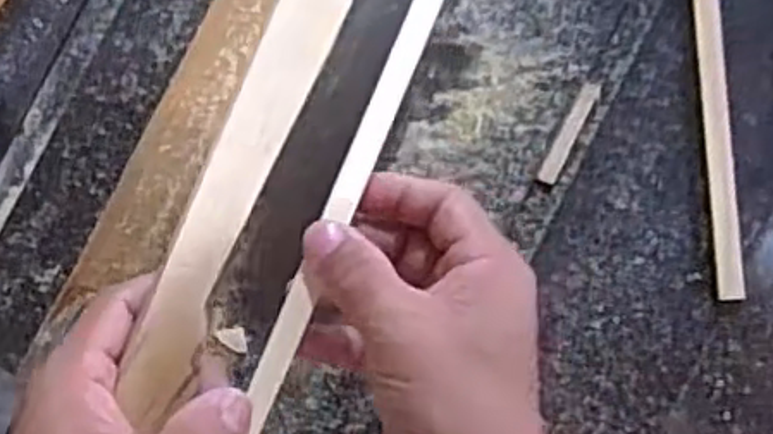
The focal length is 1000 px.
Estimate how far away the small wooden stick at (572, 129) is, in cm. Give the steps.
Edges: (595, 81), (541, 190)
Actual span: about 6.6 cm
Span in pixels = sqrt((595 - 541)^2 + (190 - 81)^2) = 122 px
Depth = focal length * actual span / span in pixels = 1000 * 6.6 / 122 = 54.1 cm
